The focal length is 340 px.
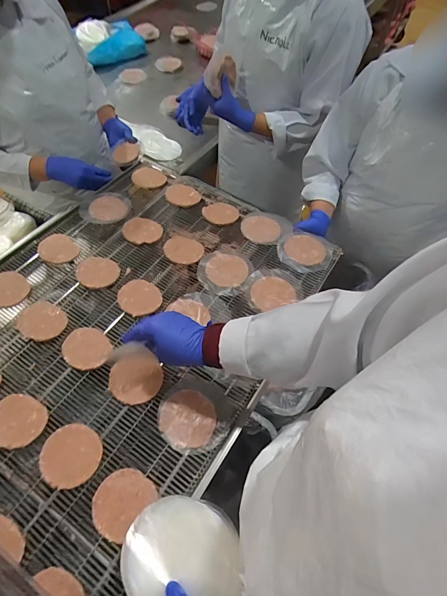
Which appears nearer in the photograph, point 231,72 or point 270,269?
point 270,269

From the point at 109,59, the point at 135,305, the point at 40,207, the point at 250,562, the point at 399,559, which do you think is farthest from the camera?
the point at 109,59

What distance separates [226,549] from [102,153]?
1.167 m

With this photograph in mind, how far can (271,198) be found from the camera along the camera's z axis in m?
1.318

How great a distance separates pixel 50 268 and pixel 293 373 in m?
0.574

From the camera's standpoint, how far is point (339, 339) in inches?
14.63

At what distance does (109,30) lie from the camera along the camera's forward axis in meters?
1.753

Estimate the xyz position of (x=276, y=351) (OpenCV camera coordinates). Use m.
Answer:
(0.068, 0.068, 0.431)

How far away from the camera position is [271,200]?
1329 millimetres

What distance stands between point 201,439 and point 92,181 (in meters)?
0.773

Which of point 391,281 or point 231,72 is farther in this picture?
point 231,72

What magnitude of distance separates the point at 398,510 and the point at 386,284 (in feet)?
0.814

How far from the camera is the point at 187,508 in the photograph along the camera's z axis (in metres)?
0.430

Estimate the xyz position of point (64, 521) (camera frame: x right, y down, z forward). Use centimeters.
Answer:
(-23.1, 32.5, 49.4)

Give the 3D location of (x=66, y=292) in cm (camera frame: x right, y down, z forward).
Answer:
(-32.3, -1.1, 70.2)

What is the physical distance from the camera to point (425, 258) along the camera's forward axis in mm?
314

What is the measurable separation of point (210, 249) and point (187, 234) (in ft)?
0.261

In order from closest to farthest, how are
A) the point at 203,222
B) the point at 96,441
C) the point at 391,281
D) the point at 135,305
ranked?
the point at 391,281, the point at 96,441, the point at 135,305, the point at 203,222

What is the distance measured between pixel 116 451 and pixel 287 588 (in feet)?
1.382

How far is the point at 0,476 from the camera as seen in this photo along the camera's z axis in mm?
522

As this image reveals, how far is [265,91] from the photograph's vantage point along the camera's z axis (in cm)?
95.1

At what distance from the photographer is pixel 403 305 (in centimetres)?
32.8

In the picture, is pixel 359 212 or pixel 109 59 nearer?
pixel 359 212
